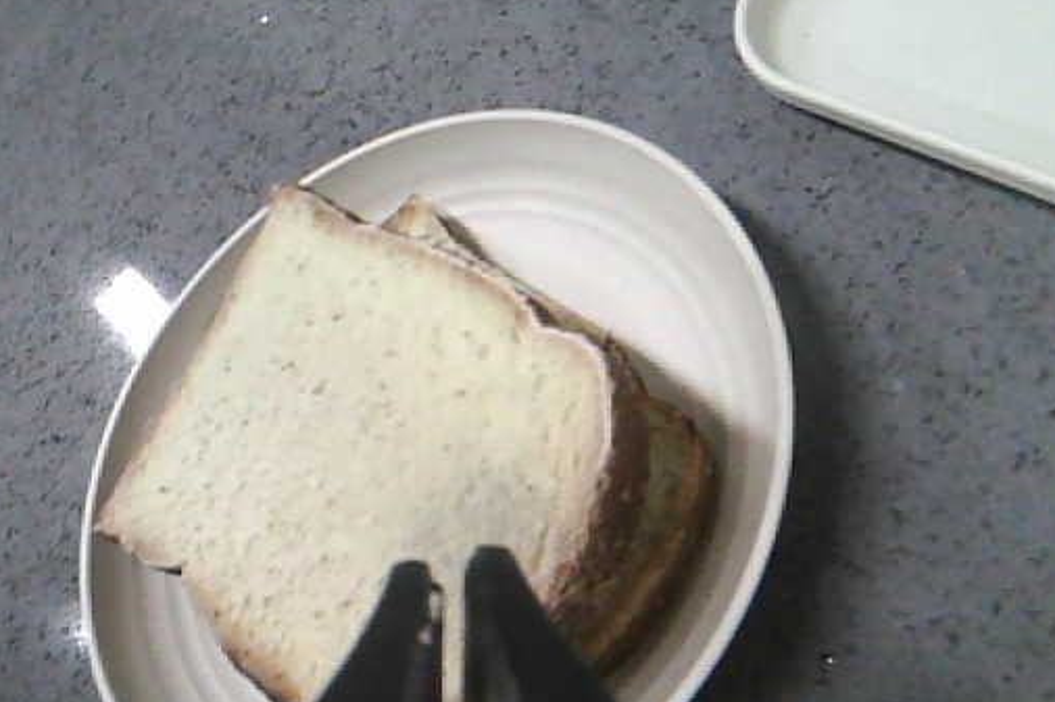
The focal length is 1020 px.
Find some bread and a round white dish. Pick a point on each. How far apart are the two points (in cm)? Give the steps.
Bread: pixel (380, 407), depth: about 23.1 cm
Round white dish: pixel (570, 201), depth: about 28.4 cm
Gap across the image: about 7.3 cm
Depth gap = 28.4 - 23.1 = 5.3 cm
Straight-line distance = sqrt(gap across the image^2 + depth gap^2) = sqrt(7.3^2 + 5.3^2) = 9.0 cm
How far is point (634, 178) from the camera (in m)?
0.265
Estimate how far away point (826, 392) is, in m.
0.236
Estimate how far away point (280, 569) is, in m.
0.233
